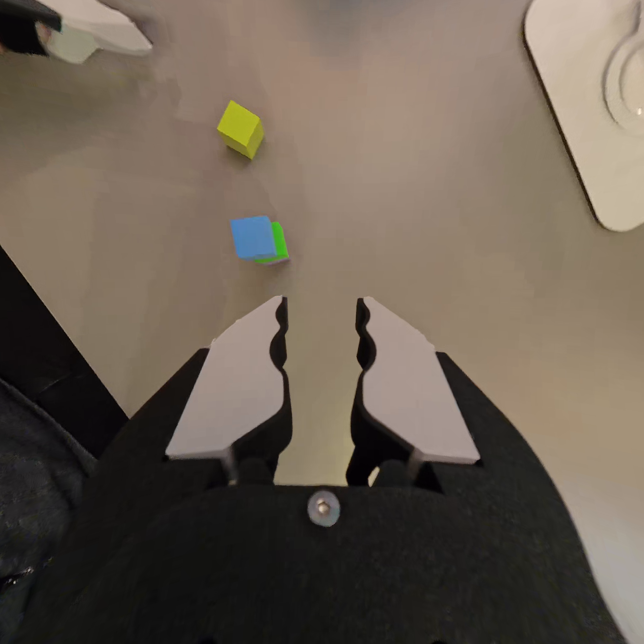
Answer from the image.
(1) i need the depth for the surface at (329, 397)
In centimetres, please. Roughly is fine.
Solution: The surface at (329, 397) sits 28 cm from the camera.
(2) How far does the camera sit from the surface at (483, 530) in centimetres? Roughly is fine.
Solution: The distance from the camera to the surface at (483, 530) comes out to 5 cm.
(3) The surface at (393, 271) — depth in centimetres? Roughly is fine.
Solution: The estimated depth of the surface at (393, 271) from the camera is 26 cm.
